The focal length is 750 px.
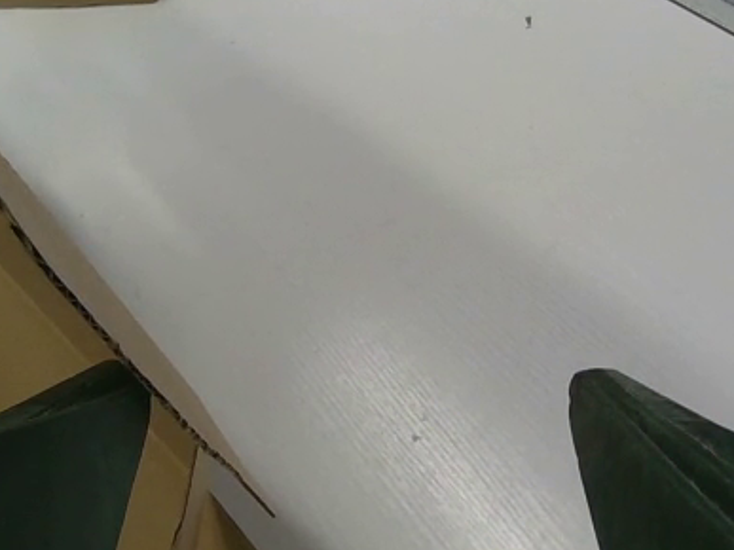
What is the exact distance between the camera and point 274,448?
0.413 metres

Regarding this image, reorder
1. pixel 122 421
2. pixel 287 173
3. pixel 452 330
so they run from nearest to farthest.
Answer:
pixel 122 421 → pixel 452 330 → pixel 287 173

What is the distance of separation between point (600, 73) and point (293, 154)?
0.210 meters

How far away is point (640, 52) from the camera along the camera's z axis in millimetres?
484

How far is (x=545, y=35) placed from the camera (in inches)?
20.12

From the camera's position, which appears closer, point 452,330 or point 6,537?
point 6,537

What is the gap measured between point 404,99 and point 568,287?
18.1 centimetres

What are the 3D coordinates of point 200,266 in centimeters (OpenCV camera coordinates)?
(-10.9, -0.5, 48.7)

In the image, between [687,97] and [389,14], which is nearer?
[687,97]

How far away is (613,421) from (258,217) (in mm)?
393

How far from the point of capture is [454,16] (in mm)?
540

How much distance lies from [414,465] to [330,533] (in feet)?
0.182

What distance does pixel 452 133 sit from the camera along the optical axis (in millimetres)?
490

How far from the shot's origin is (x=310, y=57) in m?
0.556

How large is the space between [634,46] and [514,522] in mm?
316

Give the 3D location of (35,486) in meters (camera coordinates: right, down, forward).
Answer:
(-0.045, 0.028, 0.099)

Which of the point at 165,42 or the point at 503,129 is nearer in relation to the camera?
the point at 503,129

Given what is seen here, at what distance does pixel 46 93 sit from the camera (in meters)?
0.611

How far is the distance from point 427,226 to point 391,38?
16.7cm

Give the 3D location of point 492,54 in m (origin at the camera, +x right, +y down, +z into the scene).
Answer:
(0.086, -0.152, 0.514)

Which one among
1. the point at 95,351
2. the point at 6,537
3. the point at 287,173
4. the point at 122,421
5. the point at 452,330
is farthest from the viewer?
the point at 287,173

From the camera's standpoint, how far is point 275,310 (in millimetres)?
456

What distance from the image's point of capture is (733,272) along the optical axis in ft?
1.307
